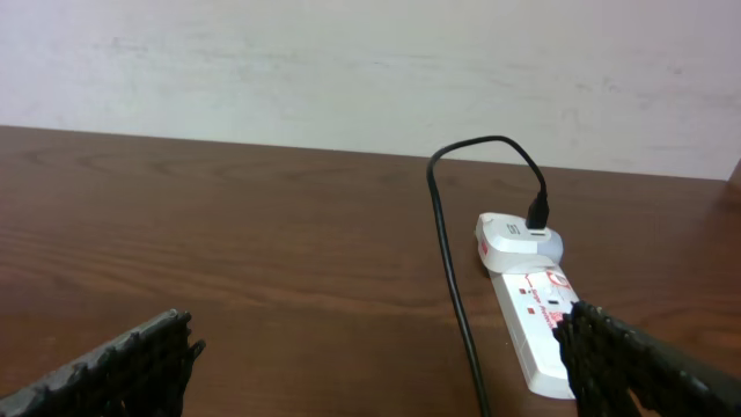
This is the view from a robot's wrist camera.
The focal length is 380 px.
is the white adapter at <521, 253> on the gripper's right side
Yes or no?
yes
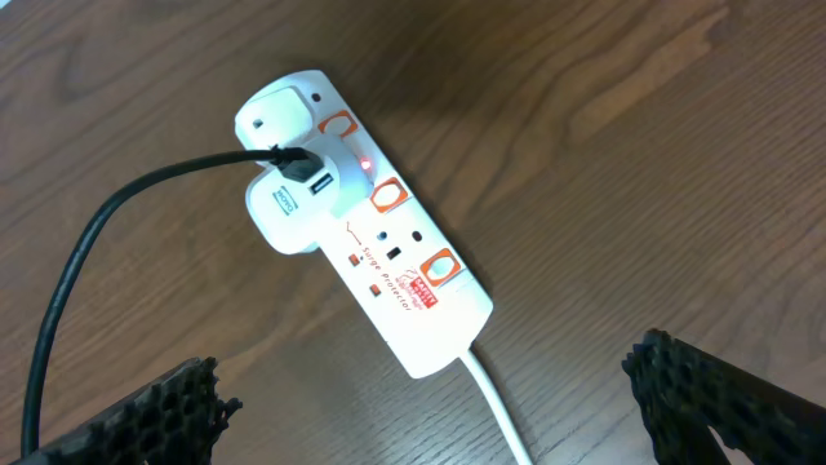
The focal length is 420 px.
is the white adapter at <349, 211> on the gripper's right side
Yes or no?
no
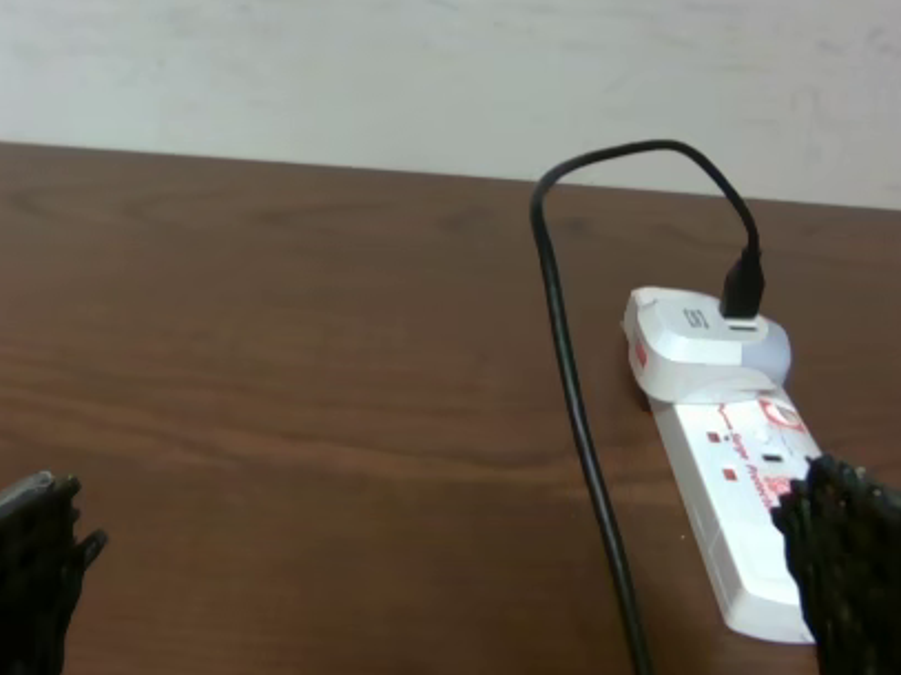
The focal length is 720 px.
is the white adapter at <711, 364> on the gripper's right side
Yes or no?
yes
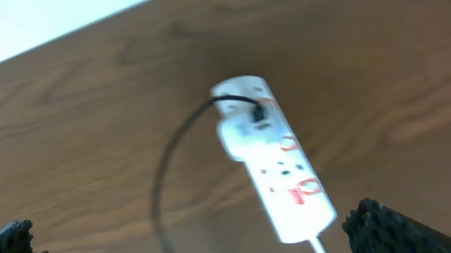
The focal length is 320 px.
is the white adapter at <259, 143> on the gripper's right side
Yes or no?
yes
